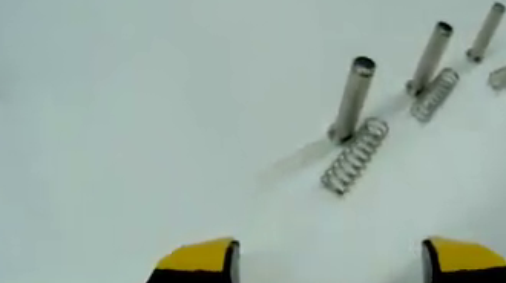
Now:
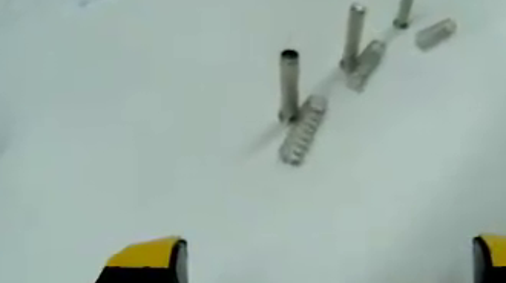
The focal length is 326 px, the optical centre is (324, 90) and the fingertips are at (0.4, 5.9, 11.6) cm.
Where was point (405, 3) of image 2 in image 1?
[485, 35]
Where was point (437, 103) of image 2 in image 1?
[504, 152]
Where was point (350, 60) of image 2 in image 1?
[419, 85]
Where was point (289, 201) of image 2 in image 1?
[327, 231]
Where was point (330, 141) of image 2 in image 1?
[383, 172]
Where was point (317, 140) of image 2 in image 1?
[369, 169]
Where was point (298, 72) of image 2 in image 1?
[368, 85]
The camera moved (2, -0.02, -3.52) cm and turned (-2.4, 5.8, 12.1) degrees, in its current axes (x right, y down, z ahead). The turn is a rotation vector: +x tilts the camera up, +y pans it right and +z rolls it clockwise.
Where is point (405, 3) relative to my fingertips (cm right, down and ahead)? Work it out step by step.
Same point in image 1: (485, 35)
Lens distortion: too large to triangulate
Depth by eye ≈ 29.8 cm
Right of the camera ≈ 7.8 cm
Down from the camera ≈ -8.4 cm
Offset = (right, down, depth) − fingertips = (7.8, -8.4, 29.8) − (0.4, 5.9, 11.6) = (7.4, -14.3, 18.2) cm
Between the fingers? no
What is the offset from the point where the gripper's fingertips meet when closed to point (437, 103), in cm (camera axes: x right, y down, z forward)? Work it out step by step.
Same point in image 1: (504, 152)
Lens distortion: too large to triangulate
Depth by eye ≈ 24.9 cm
Right of the camera ≈ 9.0 cm
Down from the camera ≈ 1.0 cm
Offset = (right, down, depth) − fingertips = (9.0, 1.0, 24.9) − (0.4, 5.9, 11.6) = (8.6, -4.9, 13.3) cm
Between the fingers? no
